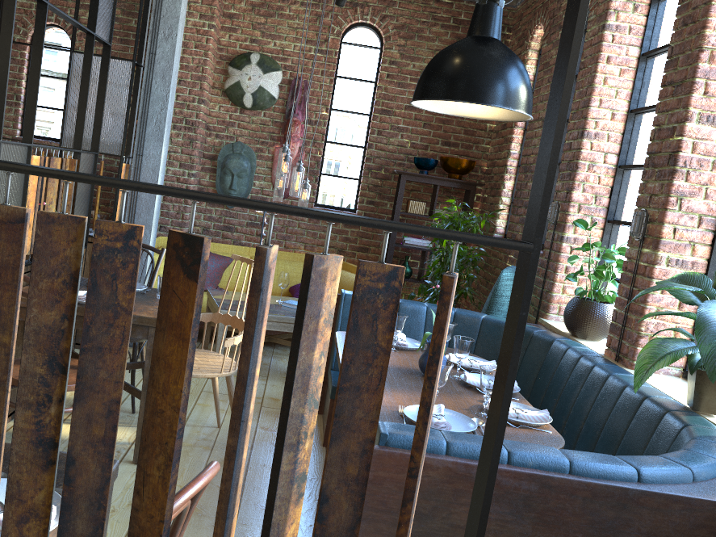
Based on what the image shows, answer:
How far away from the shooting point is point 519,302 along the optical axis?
90 centimetres

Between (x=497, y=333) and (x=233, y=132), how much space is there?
3.53 m

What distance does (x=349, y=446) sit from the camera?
0.92 metres

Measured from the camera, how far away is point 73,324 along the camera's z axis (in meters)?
0.88

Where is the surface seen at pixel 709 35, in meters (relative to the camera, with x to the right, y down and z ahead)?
(1.55, -1.04, 3.28)

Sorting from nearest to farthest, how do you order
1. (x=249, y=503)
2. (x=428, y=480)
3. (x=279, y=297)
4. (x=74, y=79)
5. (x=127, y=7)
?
(x=428, y=480), (x=249, y=503), (x=74, y=79), (x=279, y=297), (x=127, y=7)

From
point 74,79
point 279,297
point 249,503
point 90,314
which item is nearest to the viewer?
point 90,314

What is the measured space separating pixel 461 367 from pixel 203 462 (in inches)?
53.8

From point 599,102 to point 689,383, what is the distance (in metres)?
2.22

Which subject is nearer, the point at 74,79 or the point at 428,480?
the point at 428,480

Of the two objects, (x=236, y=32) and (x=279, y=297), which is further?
(x=236, y=32)

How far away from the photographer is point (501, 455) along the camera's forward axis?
1.97 meters

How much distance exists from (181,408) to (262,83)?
5.93 m

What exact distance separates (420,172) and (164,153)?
2385 mm

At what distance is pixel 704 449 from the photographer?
233cm

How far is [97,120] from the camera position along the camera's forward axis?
14.1 feet

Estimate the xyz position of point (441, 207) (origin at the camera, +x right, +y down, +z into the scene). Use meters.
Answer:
(0.79, -0.58, 6.86)

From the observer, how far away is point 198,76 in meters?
6.21

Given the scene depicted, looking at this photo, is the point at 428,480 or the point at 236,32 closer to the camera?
the point at 428,480

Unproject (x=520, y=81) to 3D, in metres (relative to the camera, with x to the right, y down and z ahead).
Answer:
(0.65, -0.76, 2.94)

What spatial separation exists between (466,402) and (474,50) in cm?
144

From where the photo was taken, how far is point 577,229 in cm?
459

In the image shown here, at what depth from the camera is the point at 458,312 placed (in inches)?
173
